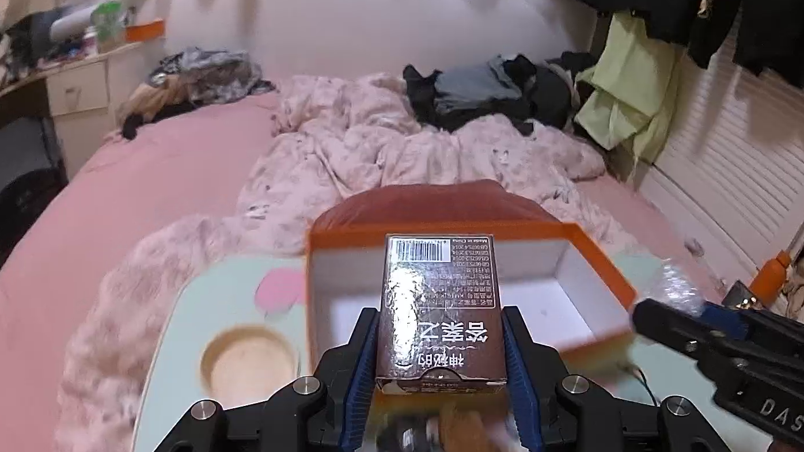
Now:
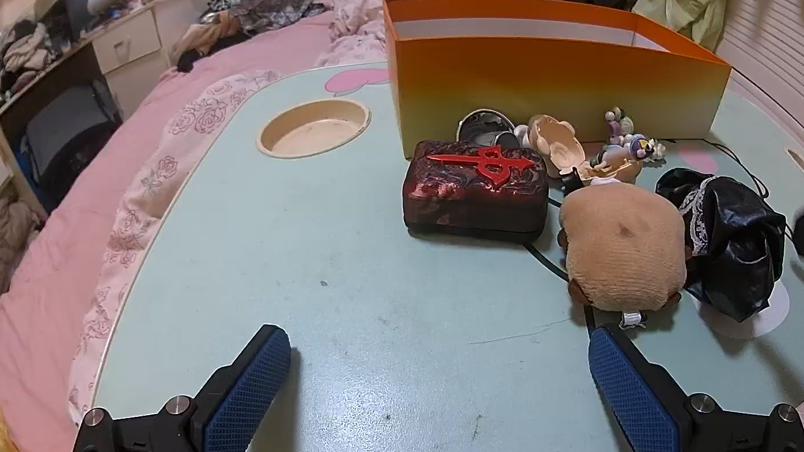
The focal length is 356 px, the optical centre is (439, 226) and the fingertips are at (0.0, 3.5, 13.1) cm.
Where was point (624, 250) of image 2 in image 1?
out of view
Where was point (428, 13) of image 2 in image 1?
[346, 243]
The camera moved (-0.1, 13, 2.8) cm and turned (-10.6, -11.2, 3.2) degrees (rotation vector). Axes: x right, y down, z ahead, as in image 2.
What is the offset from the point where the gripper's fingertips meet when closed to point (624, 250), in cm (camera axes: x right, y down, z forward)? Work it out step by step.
Match in image 1: out of view, so can't triangulate
Depth ≈ 10.6 cm
Right of the camera ≈ 6.1 cm
Down from the camera ≈ 0.8 cm
From the fingertips = (right, down, depth) - fingertips = (6.1, 0.8, 10.6) - (0.0, 3.5, 13.1) = (6.1, -2.7, -2.5) cm
Between the fingers? no
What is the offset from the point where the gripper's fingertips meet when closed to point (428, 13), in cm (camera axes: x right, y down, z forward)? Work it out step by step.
Match in image 1: (346, 243)
Lens distortion: too large to triangulate
Depth ≈ 23.8 cm
Right of the camera ≈ -0.9 cm
Down from the camera ≈ -16.4 cm
From the fingertips = (right, down, depth) - fingertips = (-0.9, -16.4, 23.8) - (0.0, 3.5, 13.1) = (-0.9, -19.9, 10.7) cm
Between the fingers? no
